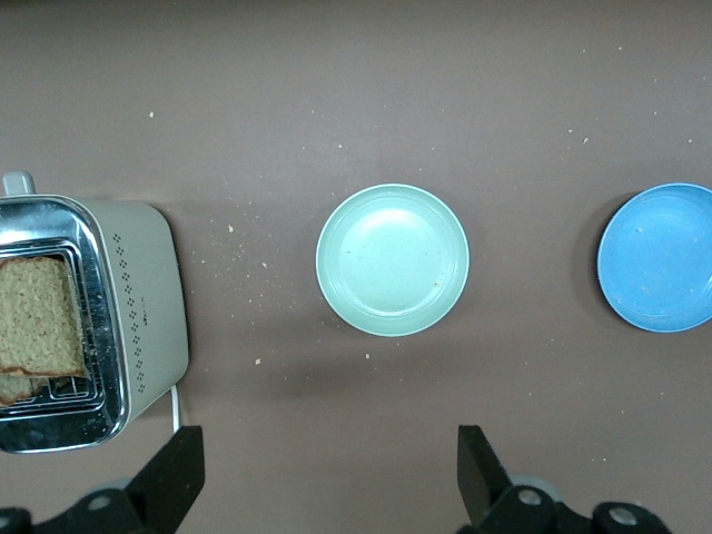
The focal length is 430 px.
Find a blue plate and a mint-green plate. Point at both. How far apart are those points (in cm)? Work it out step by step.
Blue plate: pixel (659, 257), depth ≈ 57.5 cm
Mint-green plate: pixel (393, 259), depth ≈ 57.6 cm
Offset in the image plane ≈ 35.9 cm
Depth offset = 57.6 - 57.5 = 0.1 cm
Straight-line distance = √(offset in the image plane² + depth offset²) = √(35.9² + 0.1²) = 35.9 cm
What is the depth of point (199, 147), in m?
0.561
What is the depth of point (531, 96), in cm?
55.7
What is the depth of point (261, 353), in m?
0.596
